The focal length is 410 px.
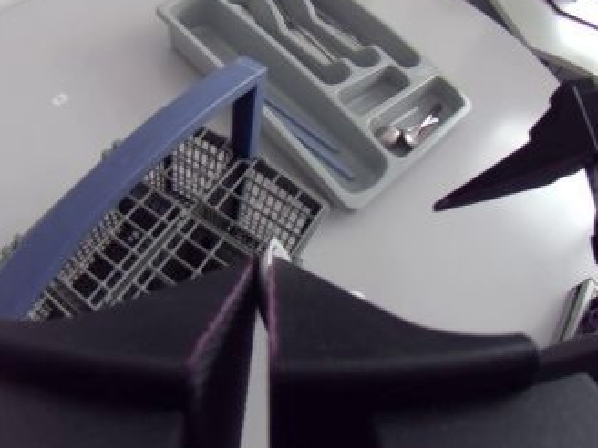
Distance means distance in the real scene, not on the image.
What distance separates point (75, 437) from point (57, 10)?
669mm

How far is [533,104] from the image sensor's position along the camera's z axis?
0.635 metres

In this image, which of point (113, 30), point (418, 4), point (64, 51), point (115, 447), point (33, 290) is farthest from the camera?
point (418, 4)

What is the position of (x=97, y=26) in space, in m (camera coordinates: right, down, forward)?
(-0.289, -0.275, 0.490)

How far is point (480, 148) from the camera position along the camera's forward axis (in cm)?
53.8

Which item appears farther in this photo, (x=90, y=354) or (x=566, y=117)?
(x=566, y=117)

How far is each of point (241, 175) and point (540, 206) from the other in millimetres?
438

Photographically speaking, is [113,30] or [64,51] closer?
[64,51]

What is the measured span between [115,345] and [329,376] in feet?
0.083

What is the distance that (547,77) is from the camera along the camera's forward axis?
709 millimetres

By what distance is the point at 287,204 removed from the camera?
279 millimetres

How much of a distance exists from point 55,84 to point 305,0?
1.231ft

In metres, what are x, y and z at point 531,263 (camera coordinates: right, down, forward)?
(0.289, 0.058, 0.458)

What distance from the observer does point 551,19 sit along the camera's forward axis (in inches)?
35.89

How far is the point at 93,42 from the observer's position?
0.473 m

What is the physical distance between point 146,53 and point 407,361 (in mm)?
545

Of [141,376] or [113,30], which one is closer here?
[141,376]

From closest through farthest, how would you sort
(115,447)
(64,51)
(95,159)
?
(115,447) → (95,159) → (64,51)

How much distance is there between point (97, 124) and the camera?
16.31 inches

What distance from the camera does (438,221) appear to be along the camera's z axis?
1.500 feet

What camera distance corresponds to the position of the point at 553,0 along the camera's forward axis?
0.978 metres

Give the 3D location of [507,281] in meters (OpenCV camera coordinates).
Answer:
(0.242, 0.074, 0.437)

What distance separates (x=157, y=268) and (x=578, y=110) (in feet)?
0.783
